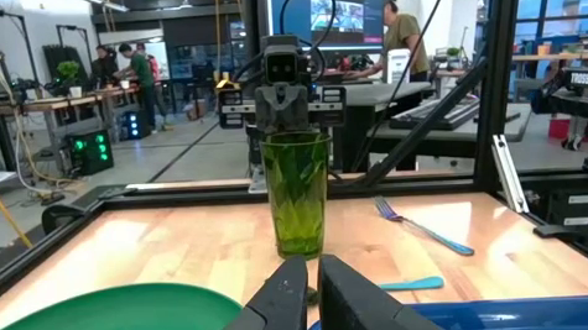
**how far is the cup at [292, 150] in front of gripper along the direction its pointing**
It's 38.0 cm.

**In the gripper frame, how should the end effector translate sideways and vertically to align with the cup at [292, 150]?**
The gripper should go 0.9 cm right and 4.1 cm down.

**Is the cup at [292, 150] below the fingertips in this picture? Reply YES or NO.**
NO.

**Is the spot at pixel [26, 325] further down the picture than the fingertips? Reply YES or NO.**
YES.

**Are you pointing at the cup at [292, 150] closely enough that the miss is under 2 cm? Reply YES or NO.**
NO

